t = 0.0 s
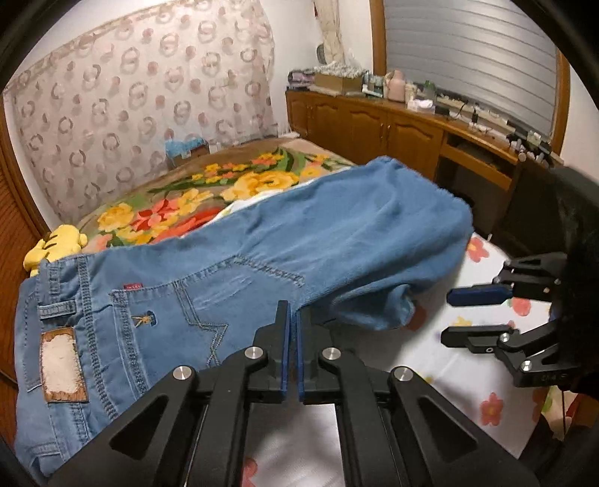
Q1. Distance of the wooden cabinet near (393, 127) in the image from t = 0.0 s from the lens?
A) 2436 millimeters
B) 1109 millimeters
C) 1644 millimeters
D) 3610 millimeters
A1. B)

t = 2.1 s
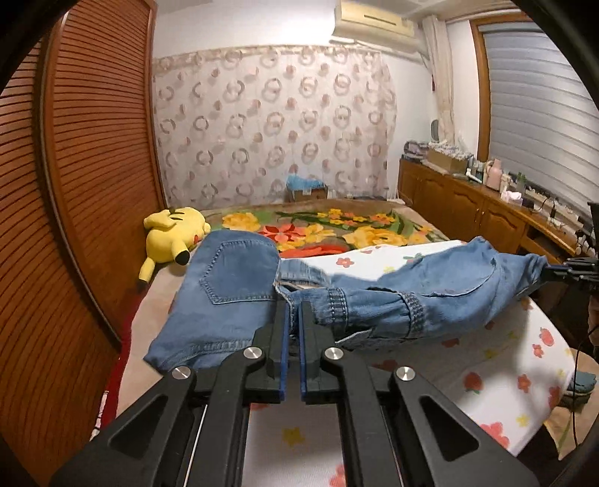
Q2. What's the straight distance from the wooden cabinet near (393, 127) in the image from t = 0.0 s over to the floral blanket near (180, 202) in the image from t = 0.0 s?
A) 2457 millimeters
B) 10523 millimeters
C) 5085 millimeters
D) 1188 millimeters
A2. D)

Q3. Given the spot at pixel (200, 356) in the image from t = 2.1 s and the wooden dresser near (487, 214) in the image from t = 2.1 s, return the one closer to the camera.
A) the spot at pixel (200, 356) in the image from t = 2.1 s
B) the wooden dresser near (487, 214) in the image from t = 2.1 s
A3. A)

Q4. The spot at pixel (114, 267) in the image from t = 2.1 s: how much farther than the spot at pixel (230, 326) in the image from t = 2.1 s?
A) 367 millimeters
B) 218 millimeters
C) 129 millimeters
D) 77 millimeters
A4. A)

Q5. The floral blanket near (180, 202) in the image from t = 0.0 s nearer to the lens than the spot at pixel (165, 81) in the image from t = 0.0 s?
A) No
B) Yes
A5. B)

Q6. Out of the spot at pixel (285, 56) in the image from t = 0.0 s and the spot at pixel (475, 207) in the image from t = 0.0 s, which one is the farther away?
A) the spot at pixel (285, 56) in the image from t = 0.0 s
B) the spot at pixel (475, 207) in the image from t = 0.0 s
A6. A)

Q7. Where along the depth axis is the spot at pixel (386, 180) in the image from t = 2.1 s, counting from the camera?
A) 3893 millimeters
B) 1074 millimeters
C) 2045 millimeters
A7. C)

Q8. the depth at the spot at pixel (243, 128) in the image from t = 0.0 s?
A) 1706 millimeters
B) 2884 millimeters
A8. A)

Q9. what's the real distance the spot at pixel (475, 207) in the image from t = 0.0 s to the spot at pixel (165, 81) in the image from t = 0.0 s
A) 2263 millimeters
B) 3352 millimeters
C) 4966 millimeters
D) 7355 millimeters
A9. A)

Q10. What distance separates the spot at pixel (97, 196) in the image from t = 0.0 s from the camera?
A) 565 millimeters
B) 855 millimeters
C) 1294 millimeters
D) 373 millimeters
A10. C)

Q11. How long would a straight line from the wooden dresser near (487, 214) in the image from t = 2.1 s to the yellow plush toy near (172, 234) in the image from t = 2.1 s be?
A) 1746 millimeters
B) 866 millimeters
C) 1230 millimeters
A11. A)

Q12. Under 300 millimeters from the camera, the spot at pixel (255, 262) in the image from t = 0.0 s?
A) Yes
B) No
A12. A)

